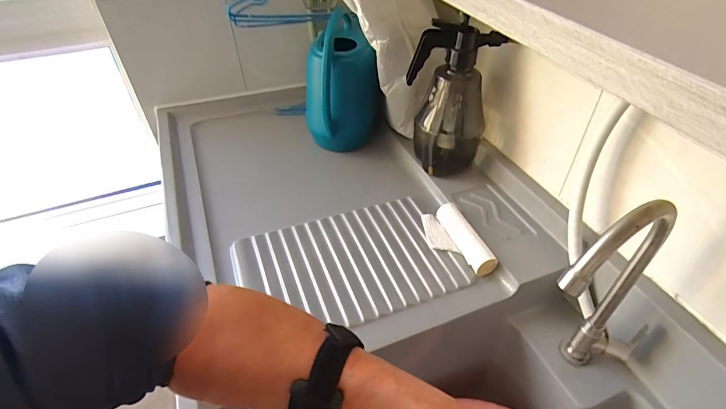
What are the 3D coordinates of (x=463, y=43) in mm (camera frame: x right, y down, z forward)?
(159, -254, 620)

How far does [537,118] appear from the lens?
2.125 ft

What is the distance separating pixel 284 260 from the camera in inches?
26.30

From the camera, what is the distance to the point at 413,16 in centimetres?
69.0

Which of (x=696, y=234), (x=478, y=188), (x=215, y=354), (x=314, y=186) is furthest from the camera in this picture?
(x=314, y=186)

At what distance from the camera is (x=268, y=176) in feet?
2.785

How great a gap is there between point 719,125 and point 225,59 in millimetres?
1106

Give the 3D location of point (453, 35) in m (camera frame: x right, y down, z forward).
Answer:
(0.142, -0.265, 0.615)

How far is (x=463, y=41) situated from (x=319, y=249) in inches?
16.12

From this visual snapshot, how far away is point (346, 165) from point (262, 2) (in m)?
0.406

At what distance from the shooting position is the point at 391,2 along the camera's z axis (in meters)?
0.667

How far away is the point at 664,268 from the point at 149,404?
4.707 ft

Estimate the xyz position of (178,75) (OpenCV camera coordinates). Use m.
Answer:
(-0.540, -0.380, 1.188)

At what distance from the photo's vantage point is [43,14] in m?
1.018

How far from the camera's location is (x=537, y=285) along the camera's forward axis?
23.42 inches

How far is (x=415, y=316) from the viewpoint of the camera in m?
0.560

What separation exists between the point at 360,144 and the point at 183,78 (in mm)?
681

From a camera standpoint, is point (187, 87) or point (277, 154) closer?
point (277, 154)

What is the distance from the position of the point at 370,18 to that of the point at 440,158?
0.282 meters

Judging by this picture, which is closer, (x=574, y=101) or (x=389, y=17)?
(x=574, y=101)

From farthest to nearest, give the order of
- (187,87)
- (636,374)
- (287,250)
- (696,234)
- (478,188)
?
1. (187,87)
2. (478,188)
3. (287,250)
4. (636,374)
5. (696,234)

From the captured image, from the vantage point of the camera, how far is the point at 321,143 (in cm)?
82.7

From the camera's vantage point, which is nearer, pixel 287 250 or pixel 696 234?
pixel 696 234
